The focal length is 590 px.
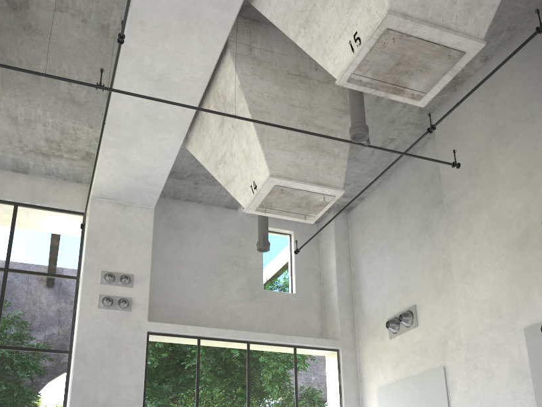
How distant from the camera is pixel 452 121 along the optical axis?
11196 mm

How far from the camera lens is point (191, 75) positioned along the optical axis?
9.63 m

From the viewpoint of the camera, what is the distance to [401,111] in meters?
11.8

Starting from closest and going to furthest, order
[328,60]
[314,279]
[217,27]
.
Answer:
[328,60], [217,27], [314,279]

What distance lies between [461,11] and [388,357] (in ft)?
26.2

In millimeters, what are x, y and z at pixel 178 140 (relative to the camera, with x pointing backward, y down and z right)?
(-11130, -1152, -1714)

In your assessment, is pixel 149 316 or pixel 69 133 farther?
pixel 149 316

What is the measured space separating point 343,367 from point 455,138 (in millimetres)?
5706

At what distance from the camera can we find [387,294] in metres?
12.9

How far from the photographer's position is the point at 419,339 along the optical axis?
11490 mm

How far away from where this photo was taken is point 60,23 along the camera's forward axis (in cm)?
967

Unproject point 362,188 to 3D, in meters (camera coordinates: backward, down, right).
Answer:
(-14.28, -0.35, 2.18)

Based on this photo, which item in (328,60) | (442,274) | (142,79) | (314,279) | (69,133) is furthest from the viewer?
(314,279)

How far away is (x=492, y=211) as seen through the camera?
9649 mm

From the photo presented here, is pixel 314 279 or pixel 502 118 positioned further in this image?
pixel 314 279

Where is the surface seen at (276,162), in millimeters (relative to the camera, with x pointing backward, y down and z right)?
(-8597, -578, 70)

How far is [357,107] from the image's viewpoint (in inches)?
292

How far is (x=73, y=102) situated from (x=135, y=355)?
5048 mm

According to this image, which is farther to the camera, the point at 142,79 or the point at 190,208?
the point at 190,208

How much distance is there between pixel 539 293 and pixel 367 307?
5593 millimetres

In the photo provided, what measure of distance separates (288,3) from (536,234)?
15.7 feet

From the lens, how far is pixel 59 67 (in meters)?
10.5

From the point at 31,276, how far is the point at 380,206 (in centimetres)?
2315
